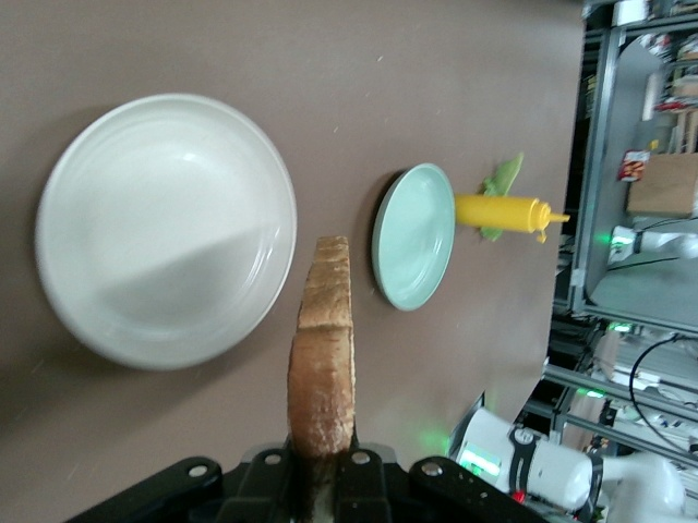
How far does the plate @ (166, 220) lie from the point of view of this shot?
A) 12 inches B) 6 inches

A

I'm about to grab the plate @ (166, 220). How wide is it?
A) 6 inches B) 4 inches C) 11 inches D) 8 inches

D

